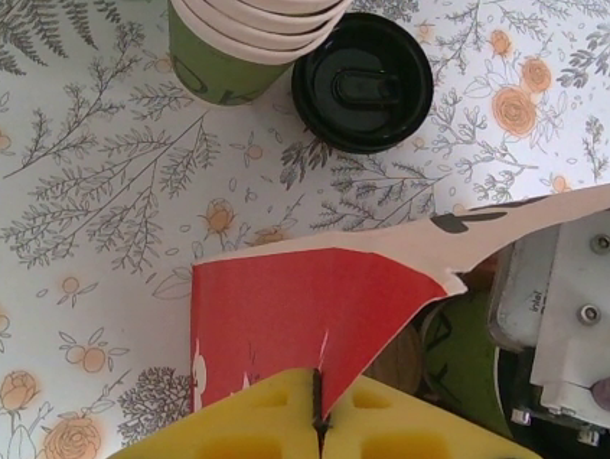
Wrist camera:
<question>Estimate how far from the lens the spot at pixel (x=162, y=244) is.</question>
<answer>Approximately 32.9 centimeters.</answer>
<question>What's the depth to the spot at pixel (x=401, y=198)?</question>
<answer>Around 38.1 centimeters.</answer>
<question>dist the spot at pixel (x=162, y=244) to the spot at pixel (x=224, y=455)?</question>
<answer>Best guess: 26.6 centimeters.</answer>
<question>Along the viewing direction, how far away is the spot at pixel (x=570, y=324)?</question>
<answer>I'd estimate 14.9 centimeters.</answer>
